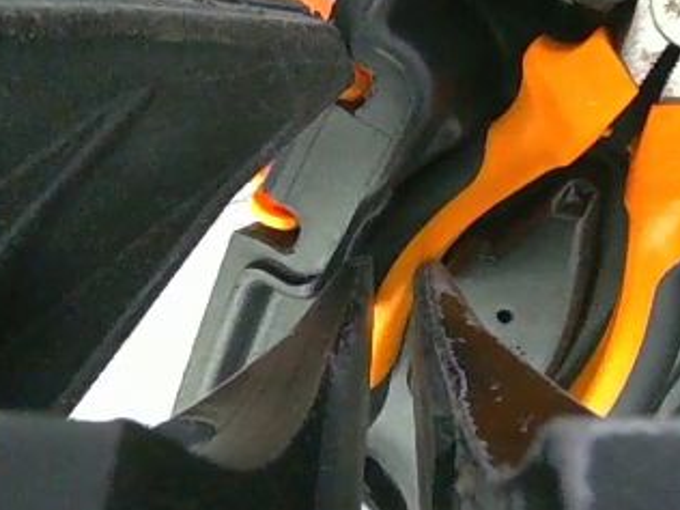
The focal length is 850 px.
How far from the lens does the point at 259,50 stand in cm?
11.6

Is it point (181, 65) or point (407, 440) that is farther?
point (407, 440)

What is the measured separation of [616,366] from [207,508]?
116 millimetres

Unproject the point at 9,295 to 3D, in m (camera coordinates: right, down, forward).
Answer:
(-0.042, 0.005, 0.112)

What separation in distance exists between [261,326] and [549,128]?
0.217 ft

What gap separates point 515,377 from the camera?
92mm

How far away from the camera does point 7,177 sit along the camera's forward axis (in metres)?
0.103

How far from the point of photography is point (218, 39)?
11.1cm

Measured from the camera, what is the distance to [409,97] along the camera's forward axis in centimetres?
13.1

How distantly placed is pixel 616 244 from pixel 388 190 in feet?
0.134

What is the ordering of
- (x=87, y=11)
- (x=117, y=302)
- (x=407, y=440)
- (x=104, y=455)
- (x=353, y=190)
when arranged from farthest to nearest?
(x=407, y=440) → (x=353, y=190) → (x=117, y=302) → (x=87, y=11) → (x=104, y=455)

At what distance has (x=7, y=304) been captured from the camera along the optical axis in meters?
0.113

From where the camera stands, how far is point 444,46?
0.430ft

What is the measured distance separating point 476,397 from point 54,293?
61 mm

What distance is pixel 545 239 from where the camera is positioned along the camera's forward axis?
0.145 m

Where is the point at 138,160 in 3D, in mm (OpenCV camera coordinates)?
(-27, -13, 114)

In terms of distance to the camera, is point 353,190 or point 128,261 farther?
point 353,190

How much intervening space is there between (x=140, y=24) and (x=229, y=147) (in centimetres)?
2.6

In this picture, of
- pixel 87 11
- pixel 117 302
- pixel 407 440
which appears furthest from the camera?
pixel 407 440

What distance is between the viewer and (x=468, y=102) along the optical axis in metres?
0.135

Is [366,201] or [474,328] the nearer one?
[474,328]

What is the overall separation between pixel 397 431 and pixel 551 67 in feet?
0.286

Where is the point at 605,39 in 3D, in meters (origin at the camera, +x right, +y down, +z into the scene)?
(0.040, -0.033, 0.123)
